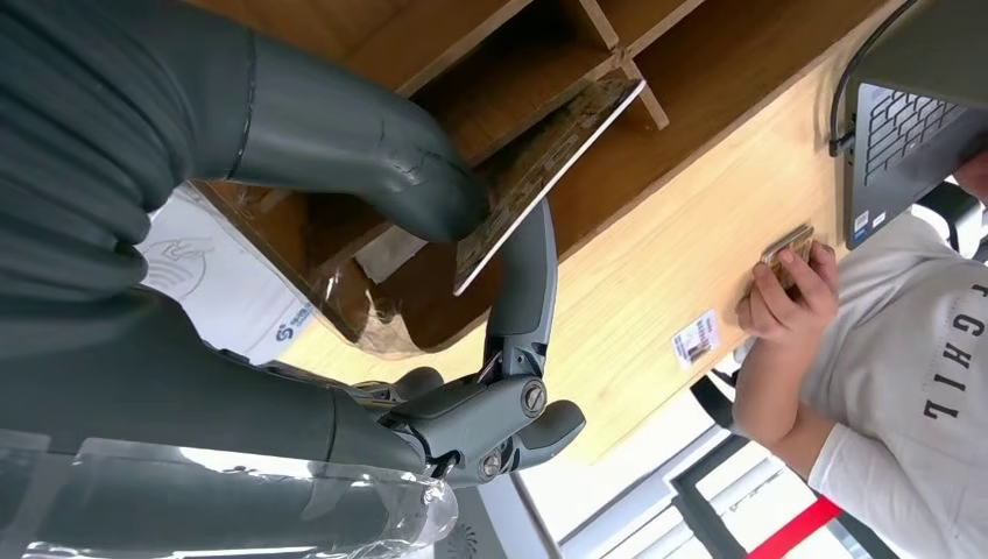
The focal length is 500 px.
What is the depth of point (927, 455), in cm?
62.8
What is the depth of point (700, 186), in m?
0.381
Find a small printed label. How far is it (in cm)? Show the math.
Position in the image: (698, 340)
Edge pixels: (677, 355), (717, 325)
Size in pixels = √((717 - 677)² + (355 - 325)²) = 50 px
Physical size ≈ 5.4 cm
Depth = focal length · physical size / size in pixels = 500 · 5.4 / 50 = 54.0 cm
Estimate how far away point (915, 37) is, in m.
0.340
